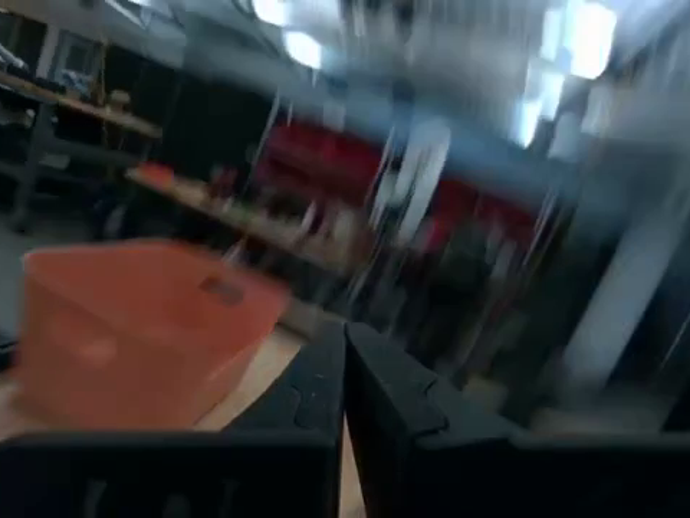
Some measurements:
The z-distance from the camera to pixel (249, 359) is 0.5 metres.
The z-distance from the camera to pixel (512, 157) is 3.5 metres.
The z-distance from the camera to pixel (177, 117) is 3.7 metres.
The z-distance from the camera to pixel (341, 49) is 3.6 metres.
The z-distance from the camera to pixel (371, 134) is 3.6 metres.
